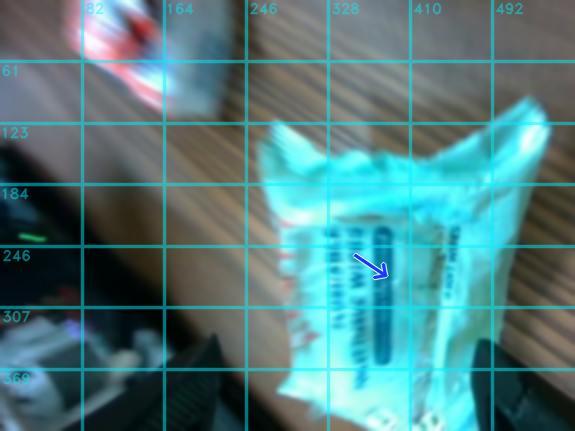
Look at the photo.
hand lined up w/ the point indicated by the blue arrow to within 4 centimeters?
Yes

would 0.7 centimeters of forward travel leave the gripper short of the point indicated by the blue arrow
Yes

